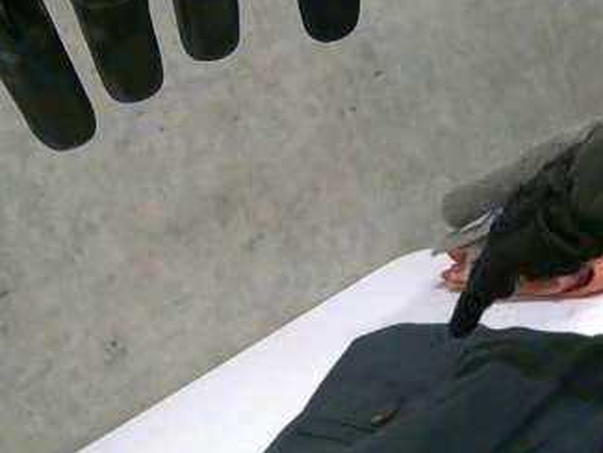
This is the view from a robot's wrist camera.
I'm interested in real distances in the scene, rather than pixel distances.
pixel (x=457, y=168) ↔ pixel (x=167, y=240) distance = 507 millimetres
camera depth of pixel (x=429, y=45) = 1100 millimetres
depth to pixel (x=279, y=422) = 575 millimetres
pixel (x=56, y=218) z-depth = 724 millimetres
